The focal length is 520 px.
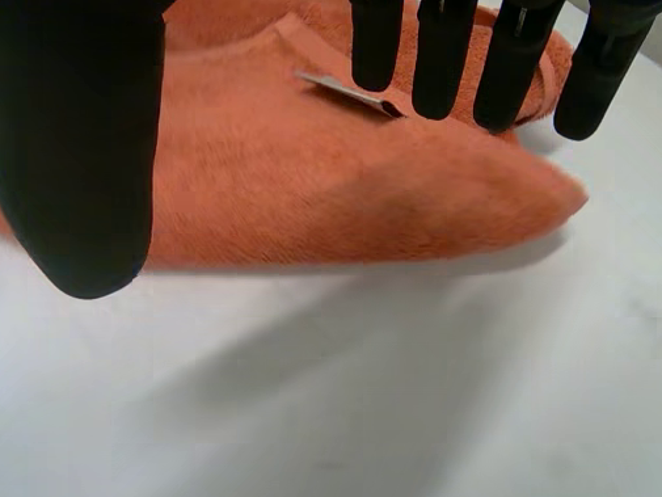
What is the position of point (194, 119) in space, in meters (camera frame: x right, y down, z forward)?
(-0.068, -0.065, 0.264)

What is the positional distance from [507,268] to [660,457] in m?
0.104

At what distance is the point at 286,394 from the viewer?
183mm

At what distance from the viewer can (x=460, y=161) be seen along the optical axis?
11.31 inches

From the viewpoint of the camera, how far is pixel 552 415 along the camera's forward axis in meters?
0.208

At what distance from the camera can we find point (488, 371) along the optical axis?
0.213m

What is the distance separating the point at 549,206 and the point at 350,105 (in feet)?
0.418

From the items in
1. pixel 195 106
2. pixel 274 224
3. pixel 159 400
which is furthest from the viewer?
pixel 195 106

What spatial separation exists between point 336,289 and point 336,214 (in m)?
0.042

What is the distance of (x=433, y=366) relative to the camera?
207 millimetres

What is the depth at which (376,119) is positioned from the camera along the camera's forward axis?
0.990 feet

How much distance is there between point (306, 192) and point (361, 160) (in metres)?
0.043

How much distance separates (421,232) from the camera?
0.251 metres

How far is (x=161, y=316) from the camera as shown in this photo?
7.44 inches

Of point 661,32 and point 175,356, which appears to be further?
point 661,32

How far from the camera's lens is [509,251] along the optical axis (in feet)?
0.863

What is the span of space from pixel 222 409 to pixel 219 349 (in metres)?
0.022

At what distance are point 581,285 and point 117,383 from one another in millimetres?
222

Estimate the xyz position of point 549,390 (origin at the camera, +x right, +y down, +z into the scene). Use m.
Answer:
(0.094, 0.061, 0.215)

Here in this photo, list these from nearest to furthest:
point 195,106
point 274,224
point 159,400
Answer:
1. point 159,400
2. point 274,224
3. point 195,106

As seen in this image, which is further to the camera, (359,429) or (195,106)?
(195,106)

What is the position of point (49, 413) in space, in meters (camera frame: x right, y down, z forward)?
(-0.085, 0.050, 0.159)
